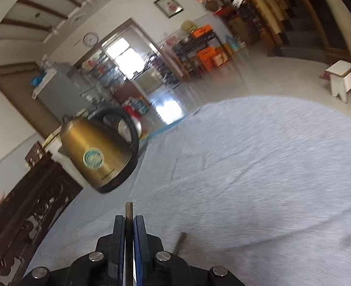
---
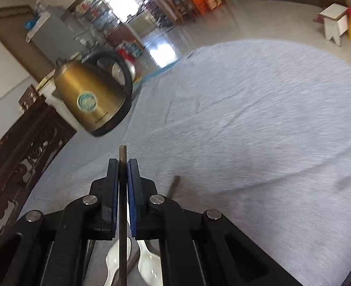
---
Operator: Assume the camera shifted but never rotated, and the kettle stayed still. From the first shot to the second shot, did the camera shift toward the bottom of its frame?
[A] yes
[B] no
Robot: A
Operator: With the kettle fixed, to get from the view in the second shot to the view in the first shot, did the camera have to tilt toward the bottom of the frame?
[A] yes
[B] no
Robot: B
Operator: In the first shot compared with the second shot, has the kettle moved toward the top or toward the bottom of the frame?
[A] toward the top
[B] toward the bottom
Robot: B
